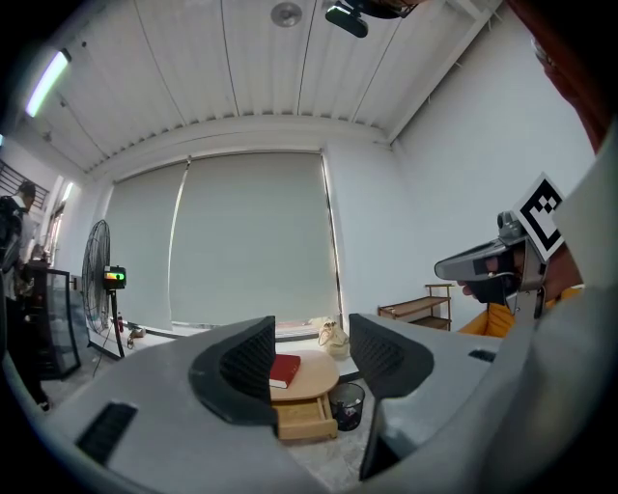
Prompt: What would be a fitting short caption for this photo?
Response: Gripper's view of a white-walled room

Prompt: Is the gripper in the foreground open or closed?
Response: Open

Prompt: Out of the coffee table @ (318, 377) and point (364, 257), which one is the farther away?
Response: point (364, 257)

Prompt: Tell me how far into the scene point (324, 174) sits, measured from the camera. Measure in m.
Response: 1.67

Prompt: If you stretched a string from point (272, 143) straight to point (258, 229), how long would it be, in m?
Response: 1.10

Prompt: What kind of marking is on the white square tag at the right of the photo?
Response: Black-and-white blocky fiducial pattern

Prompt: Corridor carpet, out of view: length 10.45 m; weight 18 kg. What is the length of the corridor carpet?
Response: 10.45 m

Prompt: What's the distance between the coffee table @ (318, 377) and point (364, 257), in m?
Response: 1.03

